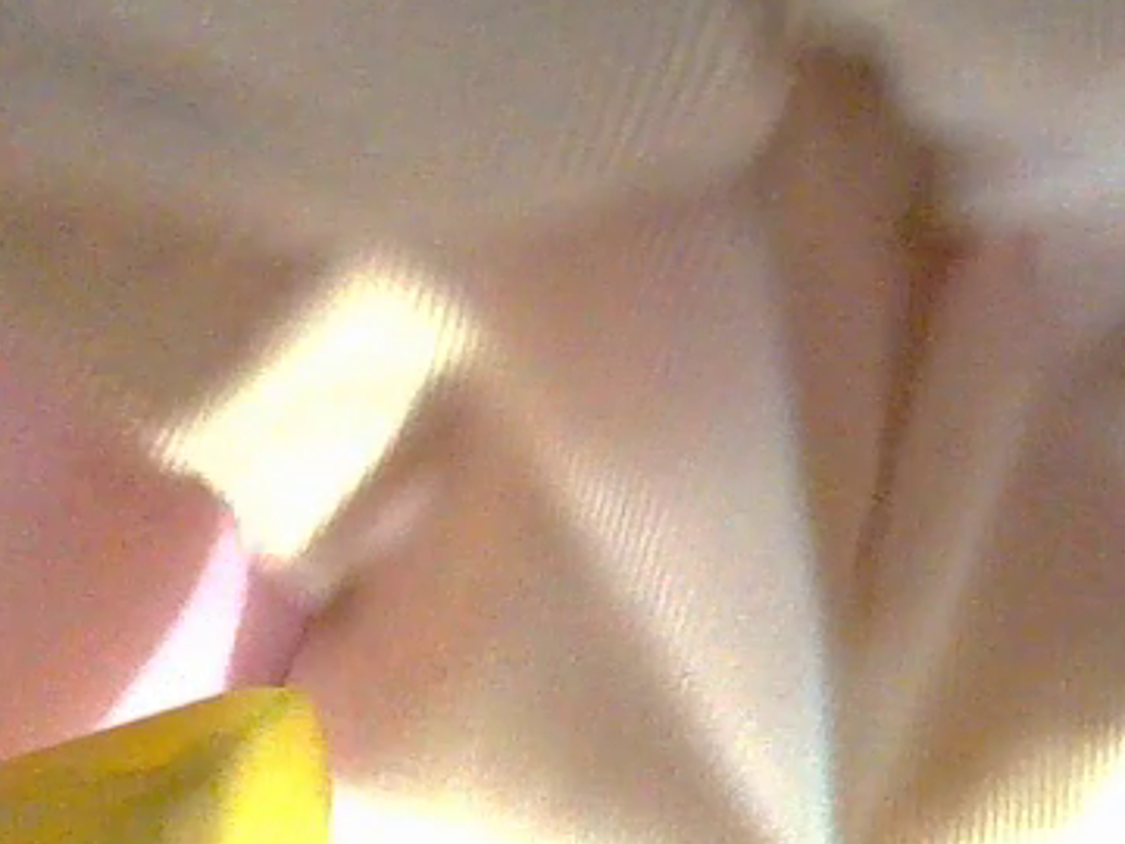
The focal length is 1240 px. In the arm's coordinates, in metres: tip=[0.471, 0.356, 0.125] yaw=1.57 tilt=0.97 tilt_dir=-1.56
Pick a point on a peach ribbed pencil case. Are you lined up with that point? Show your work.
Peach ribbed pencil case: at (676, 470)
Going straight down, the gripper lands at: (961, 636)
Offset right in the picture ≈ -0.016 m
Offset up in the picture ≈ 0.014 m
Picture right, in the arm's axes = (cos(yaw), sin(yaw)) = (cos(1.57), sin(1.57)) = (0.001, 1.000)
Picture up, in the arm's axes = (-sin(yaw), cos(yaw)) = (-1.000, 0.001)
Move = offset right × picture right + offset up × picture up = -0.016 × (0.001, 1.000) + 0.014 × (-1.000, 0.001) = (-0.014, -0.016) m
Goal = tip + move = (0.471, 0.356) + (-0.014, -0.016) = (0.457, 0.340) m
Length of the move = √((-0.014)² + (-0.016)²) = 0.021 m
Lined up (within 0.02 m)? 0.021 ≥ 0.02, so no
